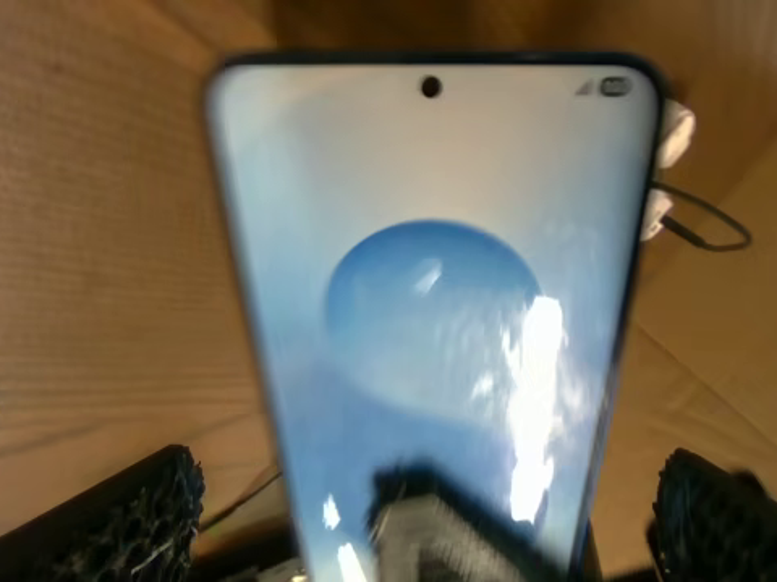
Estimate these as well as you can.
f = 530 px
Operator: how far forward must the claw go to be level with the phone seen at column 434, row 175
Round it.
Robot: Approximately 2 centimeters
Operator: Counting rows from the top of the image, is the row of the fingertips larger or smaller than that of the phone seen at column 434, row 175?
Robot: Larger
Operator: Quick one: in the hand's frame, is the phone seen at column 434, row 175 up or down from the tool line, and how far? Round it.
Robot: Up: 5 centimeters
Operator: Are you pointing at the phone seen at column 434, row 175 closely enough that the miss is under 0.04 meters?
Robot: Nope
